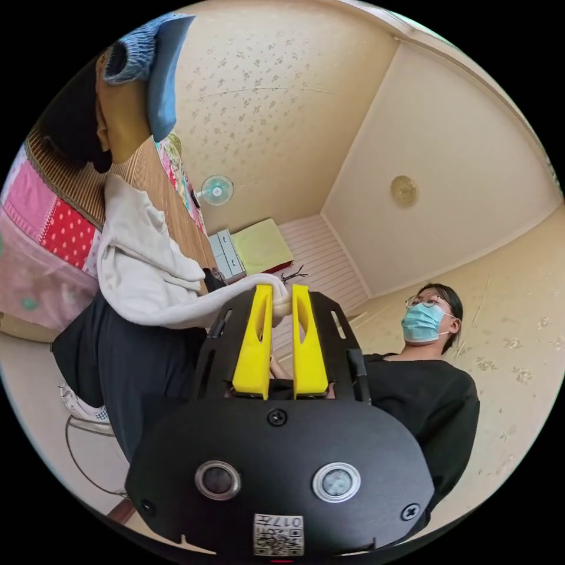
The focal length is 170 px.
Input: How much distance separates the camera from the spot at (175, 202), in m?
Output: Approximately 0.893 m
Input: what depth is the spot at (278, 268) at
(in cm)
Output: Approximately 313.0 cm
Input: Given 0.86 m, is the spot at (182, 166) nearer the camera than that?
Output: No
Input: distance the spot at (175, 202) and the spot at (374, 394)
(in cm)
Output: Approximately 136.1 cm
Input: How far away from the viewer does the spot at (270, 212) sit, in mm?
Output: Approximately 3035 mm
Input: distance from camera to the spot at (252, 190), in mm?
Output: Approximately 2317 mm
